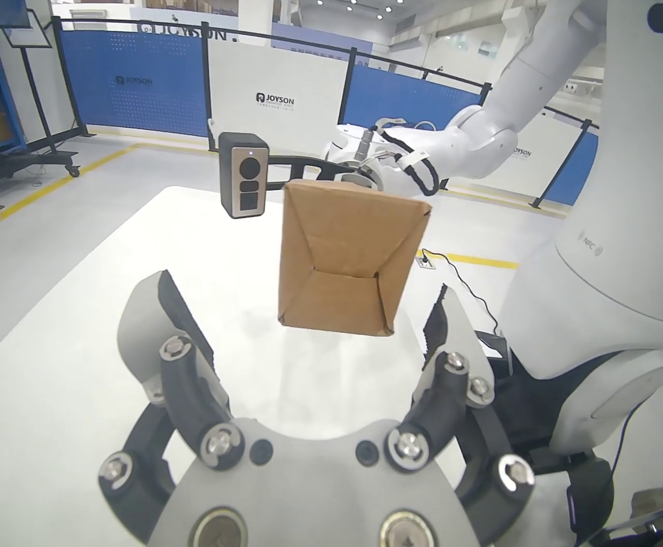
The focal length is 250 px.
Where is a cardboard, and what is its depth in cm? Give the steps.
Pixel: (350, 240)
Endpoints: (281, 250), (411, 264)
Size in pixels = sqrt((411 - 281)^2 + (264 - 250)^2) = 131 px
Real size: about 7.4 cm
Depth = focal length * real size / size in pixels = 250 * 7.4 / 131 = 14.1 cm
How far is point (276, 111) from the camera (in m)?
2.63
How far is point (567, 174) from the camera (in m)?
2.93
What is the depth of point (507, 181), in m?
3.11
